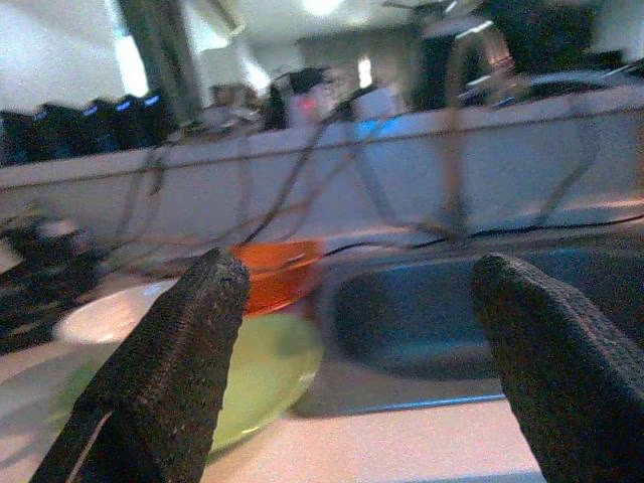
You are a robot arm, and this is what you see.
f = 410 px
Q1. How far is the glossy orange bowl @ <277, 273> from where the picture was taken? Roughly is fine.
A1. It's roughly 503 mm from the lens.

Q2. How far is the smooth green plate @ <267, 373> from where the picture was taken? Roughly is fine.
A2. It's roughly 359 mm from the lens.

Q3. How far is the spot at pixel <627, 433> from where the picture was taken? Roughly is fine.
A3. It's roughly 56 mm from the lens.

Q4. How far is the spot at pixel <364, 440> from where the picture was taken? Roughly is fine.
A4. It's roughly 280 mm from the lens.

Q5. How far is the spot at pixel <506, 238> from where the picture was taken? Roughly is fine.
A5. It's roughly 709 mm from the lens.

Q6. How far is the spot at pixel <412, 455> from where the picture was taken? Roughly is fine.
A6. It's roughly 261 mm from the lens.

